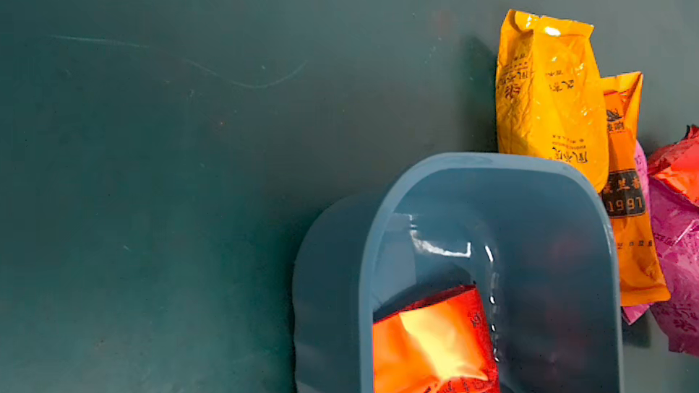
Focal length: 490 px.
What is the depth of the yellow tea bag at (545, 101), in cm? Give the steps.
Actual size ≈ 6.2 cm
Endpoints: (495, 105), (603, 98)
Apparent size = √((603 - 495)² + (105 - 98)²) = 108 px
Distance = focal length × actual size / apparent size = 490 × 6.2 / 108 = 28.1 cm
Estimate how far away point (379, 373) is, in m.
0.220
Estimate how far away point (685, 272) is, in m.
0.330
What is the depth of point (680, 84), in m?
0.422
